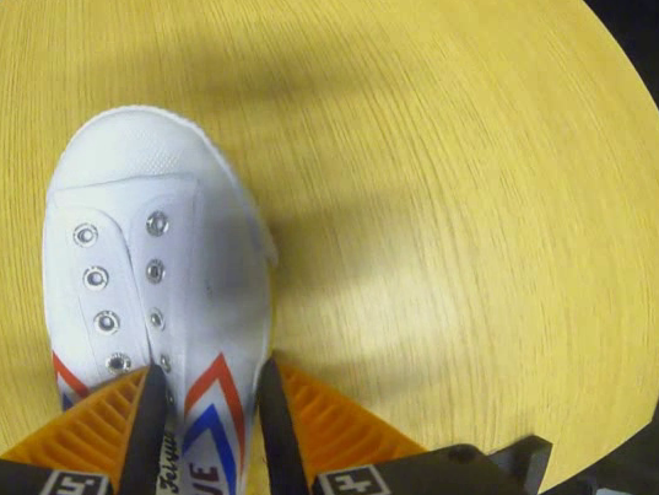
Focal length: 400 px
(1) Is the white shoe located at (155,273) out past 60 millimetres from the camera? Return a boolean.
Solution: true
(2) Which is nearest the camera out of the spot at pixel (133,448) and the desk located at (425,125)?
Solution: the spot at pixel (133,448)
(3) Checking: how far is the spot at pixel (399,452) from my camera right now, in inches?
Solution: ~3.7 inches
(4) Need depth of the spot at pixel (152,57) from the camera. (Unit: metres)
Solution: ~0.179 metres
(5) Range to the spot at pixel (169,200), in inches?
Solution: ~5.3 inches
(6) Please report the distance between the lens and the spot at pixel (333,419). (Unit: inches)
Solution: ~4.4 inches
